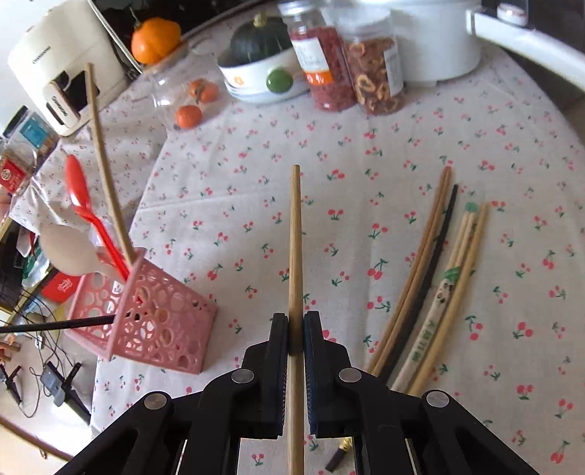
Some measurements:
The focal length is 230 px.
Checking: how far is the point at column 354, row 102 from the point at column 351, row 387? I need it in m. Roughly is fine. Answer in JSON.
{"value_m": 0.32}

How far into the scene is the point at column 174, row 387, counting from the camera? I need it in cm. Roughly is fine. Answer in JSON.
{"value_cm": 21}

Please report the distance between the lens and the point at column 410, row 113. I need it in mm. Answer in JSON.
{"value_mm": 281}

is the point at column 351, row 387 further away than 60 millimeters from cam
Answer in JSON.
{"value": true}

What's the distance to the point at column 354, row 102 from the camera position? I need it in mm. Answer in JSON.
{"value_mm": 312}

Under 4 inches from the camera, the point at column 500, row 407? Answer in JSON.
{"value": false}

